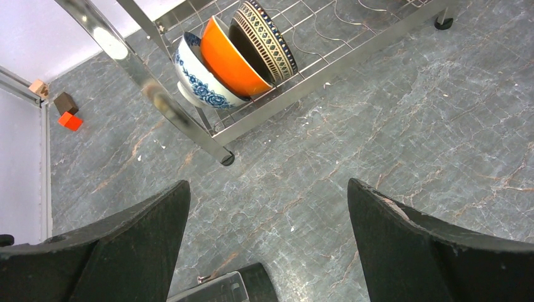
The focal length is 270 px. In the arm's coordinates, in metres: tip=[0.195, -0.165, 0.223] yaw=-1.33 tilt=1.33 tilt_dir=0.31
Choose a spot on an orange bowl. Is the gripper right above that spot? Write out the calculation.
Orange bowl: at (227, 64)
Spot straight below the gripper: (315, 237)
Offset right in the picture ≈ -0.074 m
Offset up in the picture ≈ 0.183 m
Picture right, in the arm's axes = (cos(yaw), sin(yaw)) = (cos(-1.33), sin(-1.33)) = (0.238, -0.971)
Picture up, in the arm's axes = (-sin(yaw), cos(yaw)) = (0.971, 0.238)
Move = offset right · picture right + offset up · picture up = -0.074 · (0.238, -0.971) + 0.183 · (0.971, 0.238) = (0.160, 0.115) m
New position = tip + move = (0.195, -0.165) + (0.160, 0.115) = (0.355, -0.050) m
Distance to move = √(0.160² + 0.115²) = 0.197 m
Lined up (within 0.02 m)? 0.197 ≥ 0.02, so no
